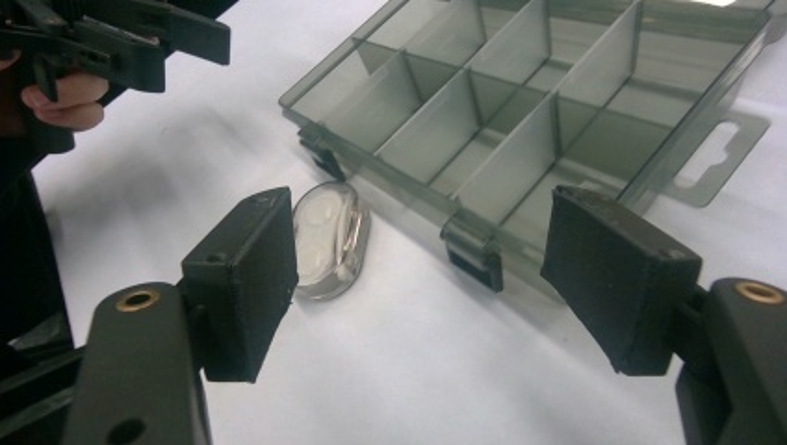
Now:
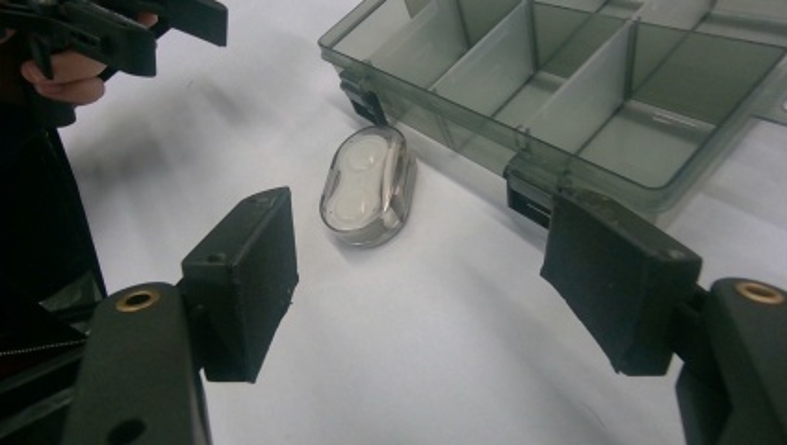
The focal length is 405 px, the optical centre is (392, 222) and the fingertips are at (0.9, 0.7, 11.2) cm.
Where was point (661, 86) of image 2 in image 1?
[585, 147]
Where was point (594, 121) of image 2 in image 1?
[528, 180]
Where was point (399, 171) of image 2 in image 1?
[351, 227]
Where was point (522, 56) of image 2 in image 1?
[465, 116]
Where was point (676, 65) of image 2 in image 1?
[596, 130]
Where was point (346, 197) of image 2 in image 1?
[303, 252]
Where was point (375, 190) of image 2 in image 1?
[330, 245]
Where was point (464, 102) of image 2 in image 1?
[406, 167]
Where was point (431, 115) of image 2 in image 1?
[379, 176]
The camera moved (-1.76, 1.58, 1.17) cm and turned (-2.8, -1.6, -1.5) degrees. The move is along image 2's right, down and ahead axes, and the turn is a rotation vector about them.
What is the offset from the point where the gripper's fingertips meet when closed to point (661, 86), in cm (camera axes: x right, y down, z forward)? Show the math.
Same point in image 1: (585, 147)
Lens distortion: small
Corrected for the turn = (585, 147) rotated by (2.8, 1.6, 1.5) degrees = (603, 130)
Parallax in x = 603 − 661 = -58 px
Pixels from centre = 603 − 392 = 211 px
Depth = (focal length × move right − pixels from centre × move ahead) ÷ parallax = (405 × (-1.76) − 211 × 1.17) ÷ (-58) = (-712.8 − 246.87) ÷ (-58) = -959.67 ÷ (-58) = 16.5 cm
Right of the camera = (x − centre x) × depth ÷ focal length = (661 − 392) × 16.5 ÷ 405 = 11.0 cm
Down from the camera = (y − centre y) × depth ÷ focal length = (86 − 222) × 16.5 ÷ 405 = -5.5 cm
Offset = (right, down, depth) − fingertips = (11.0, -5.5, 16.5) − (0.9, 0.7, 11.2) = (10.1, -6.2, 5.3) cm
Between the fingers? no
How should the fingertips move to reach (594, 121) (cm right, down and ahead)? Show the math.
Same point in image 1: (528, 180)
Lens distortion: small
Corrected for the turn = (528, 180) rotated by (2.8, 1.6, 1.5) degrees = (543, 163)
Parallax in x = 543 − 594 = -51 px
Pixels from centre = 543 − 392 = 151 px
Depth = (focal length × move right − pixels from centre × move ahead) ÷ parallax = (405 × (-1.76) − 151 × 1.17) ÷ (-51) = (-712.8 − 176.67) ÷ (-51) = -889.47 ÷ (-51) = 17.4 cm
Right of the camera = (x − centre x) × depth ÷ focal length = (594 − 392) × 17.4 ÷ 405 = 8.7 cm
Down from the camera = (y − centre y) × depth ÷ focal length = (121 − 222) × 17.4 ÷ 405 = -4.3 cm
Offset = (right, down, depth) − fingertips = (8.7, -4.3, 17.4) − (0.9, 0.7, 11.2) = (7.8, -5.0, 6.2) cm
Between the fingers? no
